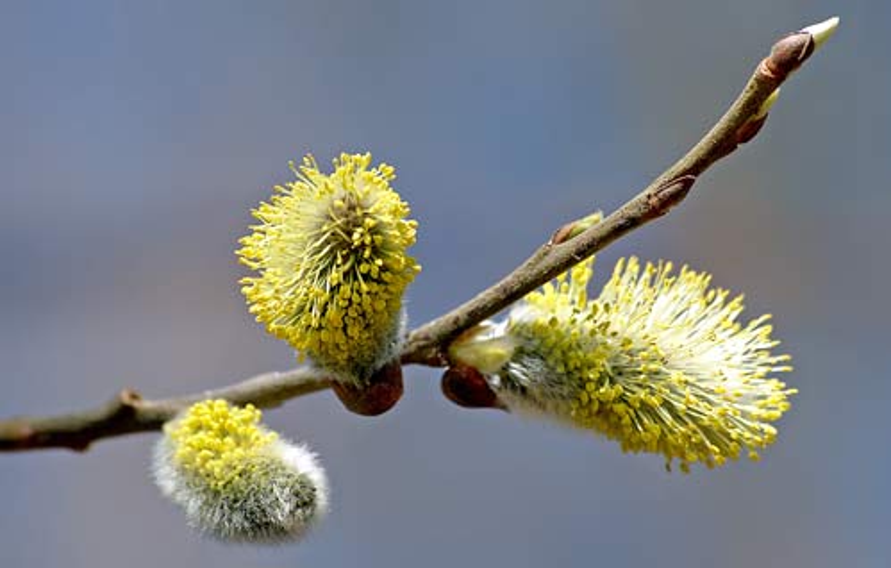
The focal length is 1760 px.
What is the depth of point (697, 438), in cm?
16.9
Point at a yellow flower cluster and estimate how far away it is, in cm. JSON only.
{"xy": [641, 365], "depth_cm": 17.1}
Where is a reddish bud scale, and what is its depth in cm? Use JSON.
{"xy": [372, 392], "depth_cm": 16.8}
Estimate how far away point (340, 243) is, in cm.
16.0
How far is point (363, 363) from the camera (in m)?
0.17
